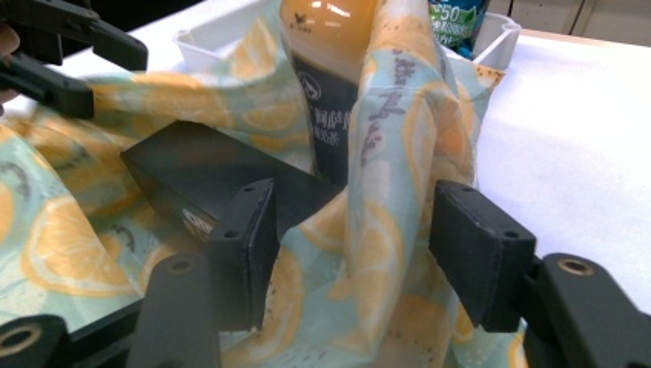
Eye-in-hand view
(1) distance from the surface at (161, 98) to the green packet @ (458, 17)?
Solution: Around 25.3cm
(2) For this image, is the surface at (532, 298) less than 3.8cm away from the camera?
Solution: No
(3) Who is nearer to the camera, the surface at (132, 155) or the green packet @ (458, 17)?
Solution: The surface at (132, 155)
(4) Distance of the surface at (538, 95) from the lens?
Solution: Around 28.5cm
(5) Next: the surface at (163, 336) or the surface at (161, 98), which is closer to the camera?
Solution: The surface at (163, 336)
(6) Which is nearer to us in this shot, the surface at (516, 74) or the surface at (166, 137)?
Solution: The surface at (166, 137)
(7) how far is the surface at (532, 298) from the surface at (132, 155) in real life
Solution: Around 19.9cm
